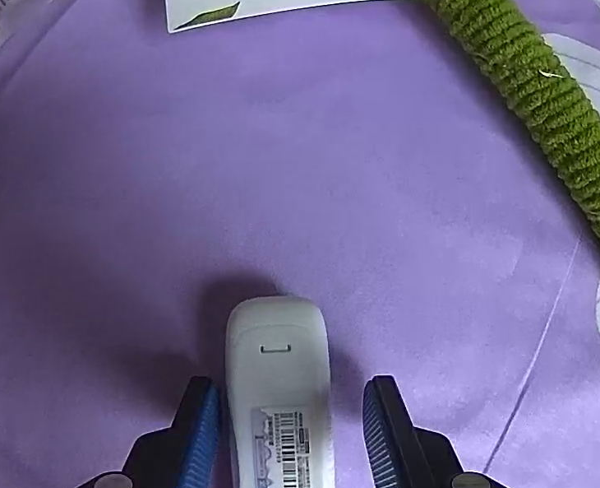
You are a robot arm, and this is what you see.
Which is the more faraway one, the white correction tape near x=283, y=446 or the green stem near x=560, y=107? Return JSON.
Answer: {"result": "green stem"}
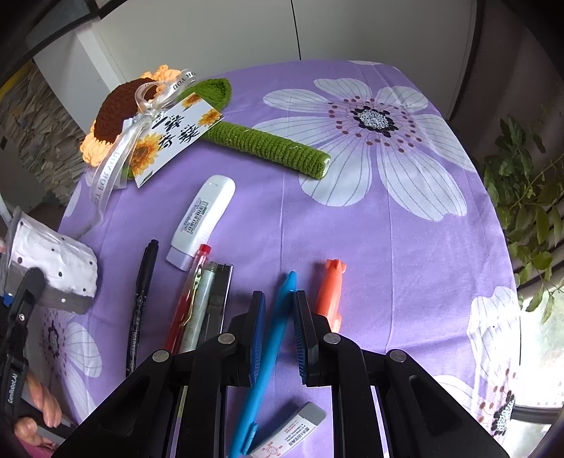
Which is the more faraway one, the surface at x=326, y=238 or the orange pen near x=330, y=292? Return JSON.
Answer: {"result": "surface at x=326, y=238"}
